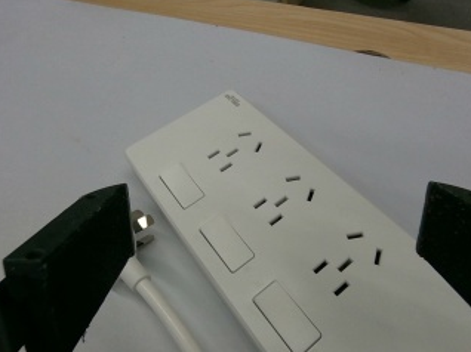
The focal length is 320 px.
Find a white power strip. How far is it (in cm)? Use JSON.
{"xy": [329, 287], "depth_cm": 13.9}
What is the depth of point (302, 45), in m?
0.285
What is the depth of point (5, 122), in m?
0.266
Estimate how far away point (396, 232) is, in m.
0.151
